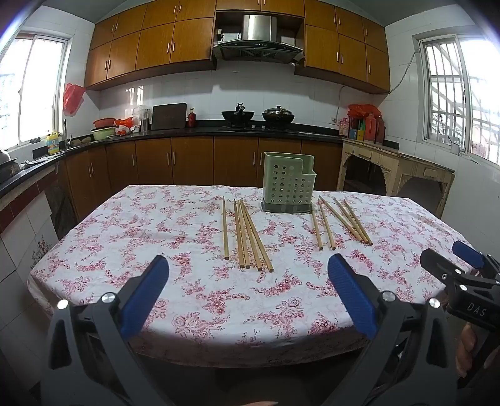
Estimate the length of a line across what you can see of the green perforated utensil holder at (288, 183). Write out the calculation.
Actual span: about 13.1 cm
Opposite edges: (263, 181), (314, 185)
Apparent span = sqrt((314 - 263)^2 + (185 - 181)^2) = 51 px
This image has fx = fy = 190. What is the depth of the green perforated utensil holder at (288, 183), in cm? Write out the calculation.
Distance from the camera = focal length * actual span / apparent span = 190 * 13.1 / 51 = 48.8 cm
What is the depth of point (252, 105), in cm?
193.3
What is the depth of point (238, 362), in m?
0.198
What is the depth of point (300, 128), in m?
2.046
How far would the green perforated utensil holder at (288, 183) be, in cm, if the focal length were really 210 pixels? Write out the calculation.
Distance from the camera = focal length * actual span / apparent span = 210 * 13.1 / 51 = 53.9 cm
